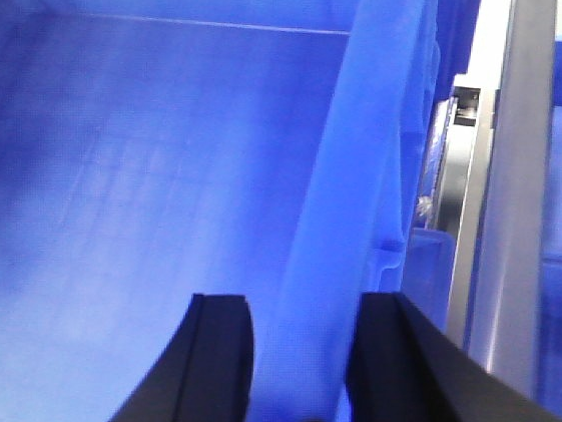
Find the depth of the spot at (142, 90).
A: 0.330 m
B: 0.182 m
A
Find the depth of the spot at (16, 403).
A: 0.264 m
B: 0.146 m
A
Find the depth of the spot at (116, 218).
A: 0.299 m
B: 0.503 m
A
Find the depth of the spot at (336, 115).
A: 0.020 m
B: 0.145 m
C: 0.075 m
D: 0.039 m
B
